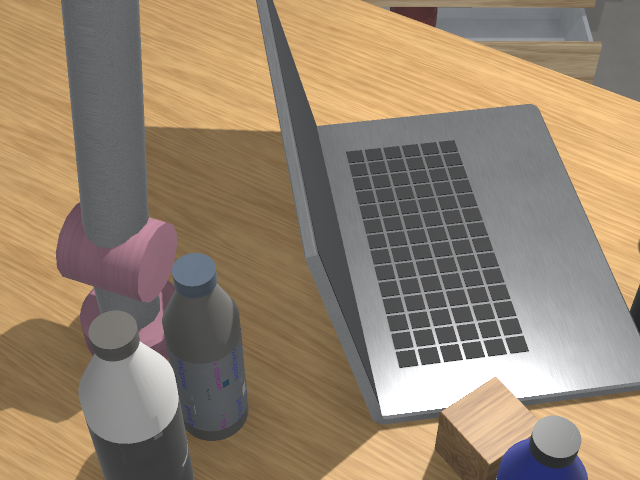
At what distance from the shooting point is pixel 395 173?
1001 mm

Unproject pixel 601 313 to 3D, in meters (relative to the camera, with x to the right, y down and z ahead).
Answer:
(0.244, 0.064, 0.886)

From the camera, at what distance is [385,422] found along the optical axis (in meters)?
0.822

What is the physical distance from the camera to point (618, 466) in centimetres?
80.1

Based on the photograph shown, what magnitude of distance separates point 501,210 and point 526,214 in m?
0.024

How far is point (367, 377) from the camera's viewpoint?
780 millimetres

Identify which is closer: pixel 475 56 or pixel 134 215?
pixel 134 215

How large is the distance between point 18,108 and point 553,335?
0.603 m

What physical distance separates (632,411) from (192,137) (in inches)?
20.01

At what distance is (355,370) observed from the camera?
76.0 centimetres

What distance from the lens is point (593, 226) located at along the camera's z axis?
3.183 ft

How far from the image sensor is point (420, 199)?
38.43 inches

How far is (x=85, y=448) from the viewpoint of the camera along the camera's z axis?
0.812 metres

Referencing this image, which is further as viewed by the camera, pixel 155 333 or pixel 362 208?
pixel 362 208

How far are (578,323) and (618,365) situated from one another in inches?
2.00

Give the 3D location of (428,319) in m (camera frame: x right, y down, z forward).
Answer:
(0.094, 0.069, 0.881)

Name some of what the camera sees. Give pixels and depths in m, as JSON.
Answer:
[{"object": "cube", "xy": [482, 430], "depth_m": 0.759}, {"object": "laptop", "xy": [451, 253], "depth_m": 0.931}]

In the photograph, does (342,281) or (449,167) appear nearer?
(342,281)
